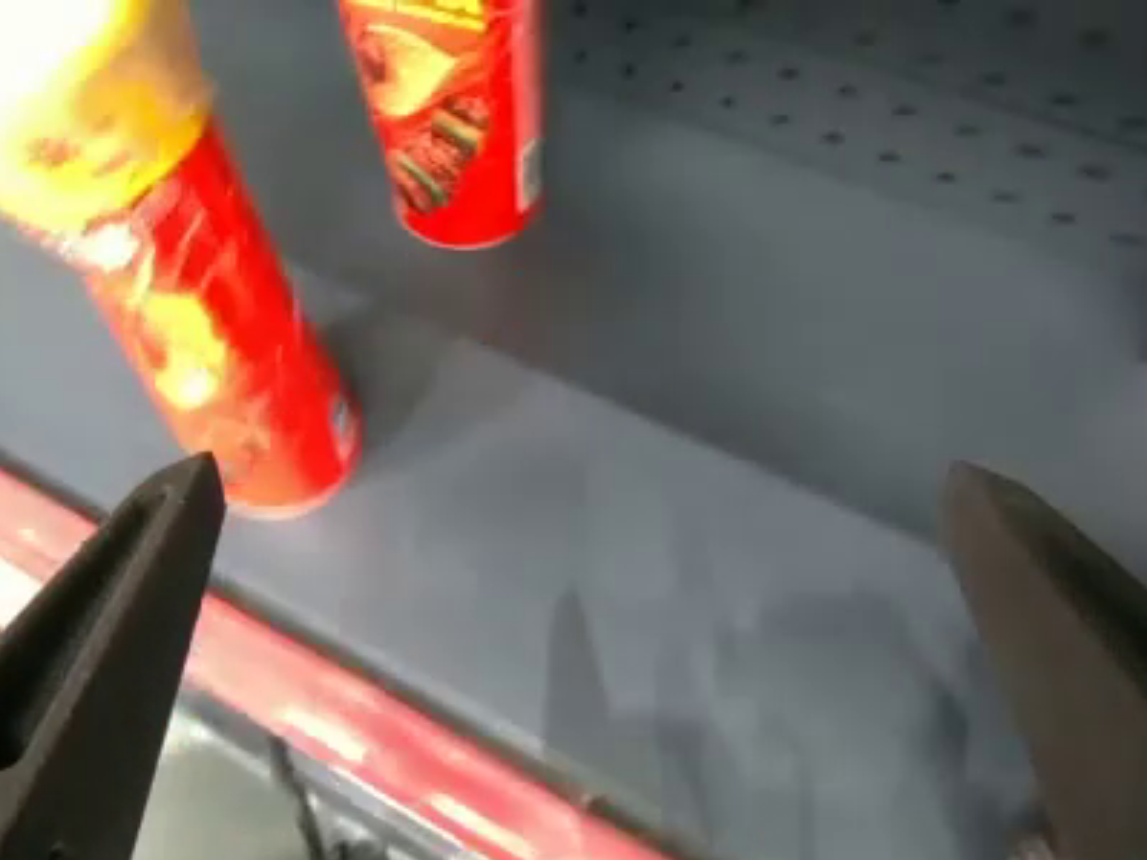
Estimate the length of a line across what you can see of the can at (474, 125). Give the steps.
True size: about 6.7 cm
Opposite edges: (375, 125), (539, 125)
Size in pixels = 539 - 375 = 164 px
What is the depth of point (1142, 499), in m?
0.362
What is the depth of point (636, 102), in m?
0.469
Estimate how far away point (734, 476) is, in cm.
38.1
